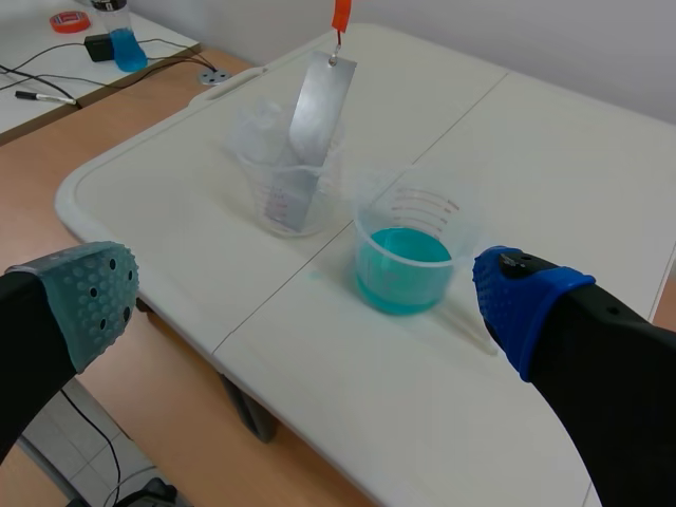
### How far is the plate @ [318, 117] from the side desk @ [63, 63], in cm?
~95.3 cm

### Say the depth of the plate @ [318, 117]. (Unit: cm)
Roughly 34.8 cm.

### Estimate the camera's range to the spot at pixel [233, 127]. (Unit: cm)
The depth is 48.5 cm.

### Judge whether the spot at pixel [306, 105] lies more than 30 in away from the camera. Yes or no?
no

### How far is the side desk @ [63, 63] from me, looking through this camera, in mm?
Around 967 mm.

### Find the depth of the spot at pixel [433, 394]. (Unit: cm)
I'd say 29.7 cm.

